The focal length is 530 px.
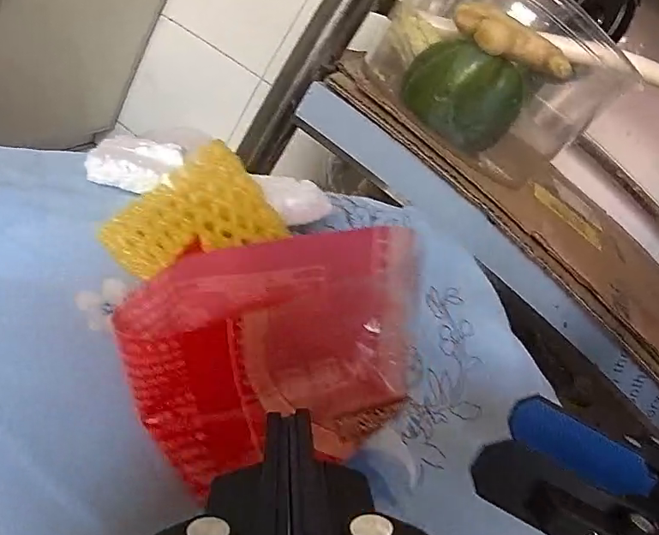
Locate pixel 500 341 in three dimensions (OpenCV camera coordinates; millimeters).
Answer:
(98, 41, 292)

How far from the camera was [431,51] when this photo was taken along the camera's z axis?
0.391 meters

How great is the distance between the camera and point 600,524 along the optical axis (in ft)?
0.356

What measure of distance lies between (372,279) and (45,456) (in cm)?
10.3

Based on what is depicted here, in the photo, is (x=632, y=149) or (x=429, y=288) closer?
(x=429, y=288)

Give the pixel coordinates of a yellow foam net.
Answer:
[200,220]

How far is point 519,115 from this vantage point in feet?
1.328

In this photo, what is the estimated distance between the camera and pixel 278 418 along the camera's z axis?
0.382 ft

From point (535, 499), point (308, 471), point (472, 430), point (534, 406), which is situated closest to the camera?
point (308, 471)

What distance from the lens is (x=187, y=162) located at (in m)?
0.184

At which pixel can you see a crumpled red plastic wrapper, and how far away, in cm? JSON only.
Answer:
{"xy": [268, 348], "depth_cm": 13.2}

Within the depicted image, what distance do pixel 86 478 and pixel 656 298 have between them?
57.1 centimetres

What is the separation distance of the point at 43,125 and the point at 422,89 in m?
0.722

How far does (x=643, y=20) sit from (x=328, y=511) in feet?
2.588

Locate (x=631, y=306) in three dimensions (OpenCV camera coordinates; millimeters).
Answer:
(266, 31, 411)

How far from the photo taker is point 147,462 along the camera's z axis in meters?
0.143

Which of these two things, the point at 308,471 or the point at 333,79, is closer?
the point at 308,471

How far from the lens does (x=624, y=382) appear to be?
400mm

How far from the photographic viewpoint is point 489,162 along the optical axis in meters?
0.416
